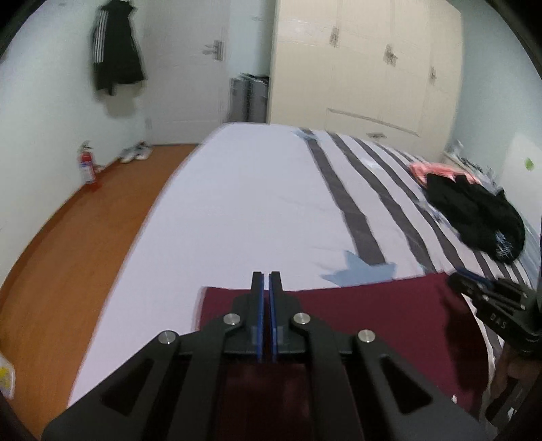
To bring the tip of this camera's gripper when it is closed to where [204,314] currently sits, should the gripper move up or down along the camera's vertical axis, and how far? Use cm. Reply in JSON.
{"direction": "down", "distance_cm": 2.6}

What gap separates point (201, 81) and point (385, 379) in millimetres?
2049

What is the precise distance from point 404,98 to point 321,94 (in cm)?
65.5

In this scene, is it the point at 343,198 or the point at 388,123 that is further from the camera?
the point at 388,123

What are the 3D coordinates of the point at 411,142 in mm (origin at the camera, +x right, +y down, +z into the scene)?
(1144, -633, 1262)

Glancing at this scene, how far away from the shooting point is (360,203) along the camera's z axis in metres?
0.331

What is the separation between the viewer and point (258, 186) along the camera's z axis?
347mm

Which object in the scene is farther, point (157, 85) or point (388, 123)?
point (157, 85)

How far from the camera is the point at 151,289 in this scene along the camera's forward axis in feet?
0.583

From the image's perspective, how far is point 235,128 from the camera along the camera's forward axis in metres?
0.632

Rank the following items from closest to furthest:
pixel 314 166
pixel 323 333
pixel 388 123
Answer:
pixel 323 333 < pixel 314 166 < pixel 388 123

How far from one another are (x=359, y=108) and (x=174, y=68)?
5.314 feet

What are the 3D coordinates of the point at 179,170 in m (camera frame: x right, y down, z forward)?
(-0.169, -0.102, 0.375)

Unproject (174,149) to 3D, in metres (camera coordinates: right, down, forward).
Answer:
(-0.884, -0.714, 1.800)

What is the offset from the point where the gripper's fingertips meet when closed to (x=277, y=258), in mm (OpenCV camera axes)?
(13, 4, 97)

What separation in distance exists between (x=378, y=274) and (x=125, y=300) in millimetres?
275

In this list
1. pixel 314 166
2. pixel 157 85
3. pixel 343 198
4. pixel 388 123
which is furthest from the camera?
pixel 157 85

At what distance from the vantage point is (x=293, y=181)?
0.371 m

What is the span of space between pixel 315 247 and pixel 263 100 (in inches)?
52.66

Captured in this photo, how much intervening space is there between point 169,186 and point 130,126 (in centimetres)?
186.2

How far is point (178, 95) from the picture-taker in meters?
1.564

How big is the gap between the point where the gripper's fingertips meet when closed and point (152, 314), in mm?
118

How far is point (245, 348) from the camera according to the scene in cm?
6.0

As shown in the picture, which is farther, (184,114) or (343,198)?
(184,114)

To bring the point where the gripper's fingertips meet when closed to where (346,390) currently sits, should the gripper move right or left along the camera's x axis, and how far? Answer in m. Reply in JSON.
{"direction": "right", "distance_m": 0.021}

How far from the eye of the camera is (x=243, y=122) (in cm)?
137.3

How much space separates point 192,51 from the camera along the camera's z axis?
51.22 inches
